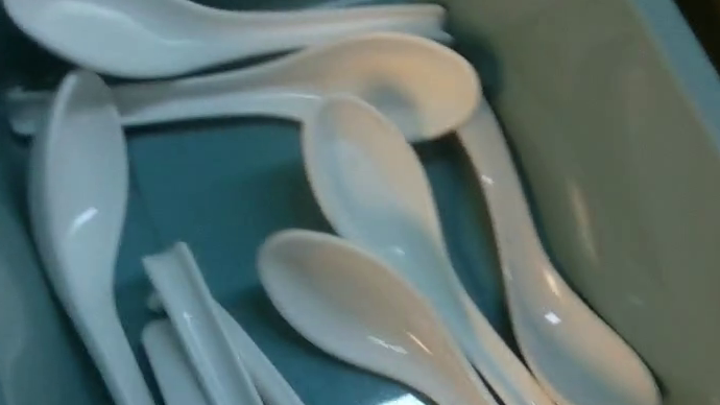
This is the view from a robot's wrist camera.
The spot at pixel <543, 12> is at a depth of 32.0 cm.
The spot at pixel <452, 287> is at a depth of 30.9 cm.
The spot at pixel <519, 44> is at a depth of 33.3 cm.
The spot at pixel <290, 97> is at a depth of 32.9 cm.
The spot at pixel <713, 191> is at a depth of 27.3 cm.
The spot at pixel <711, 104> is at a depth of 27.2 cm.
